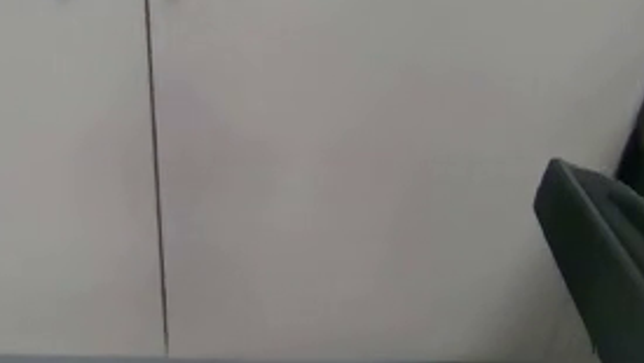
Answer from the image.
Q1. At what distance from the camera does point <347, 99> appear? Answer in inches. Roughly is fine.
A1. 26in.

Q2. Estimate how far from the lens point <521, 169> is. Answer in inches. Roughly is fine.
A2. 28in.

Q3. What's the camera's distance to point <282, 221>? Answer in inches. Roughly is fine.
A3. 28in.

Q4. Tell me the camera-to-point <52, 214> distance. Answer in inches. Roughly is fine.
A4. 27in.

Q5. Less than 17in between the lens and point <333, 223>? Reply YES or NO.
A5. NO.

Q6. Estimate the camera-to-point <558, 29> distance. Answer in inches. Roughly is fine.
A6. 25in.

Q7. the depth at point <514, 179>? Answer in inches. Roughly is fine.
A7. 28in.

